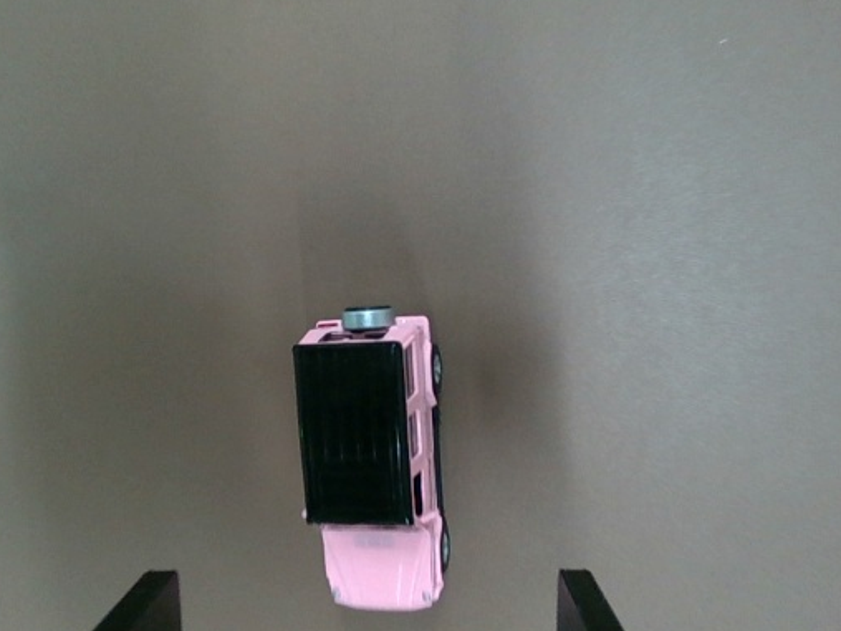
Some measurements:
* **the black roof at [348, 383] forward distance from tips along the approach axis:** 7.6 centimetres
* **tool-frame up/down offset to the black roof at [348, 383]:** up: 4.0 centimetres
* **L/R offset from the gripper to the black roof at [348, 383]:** left: 1.3 centimetres
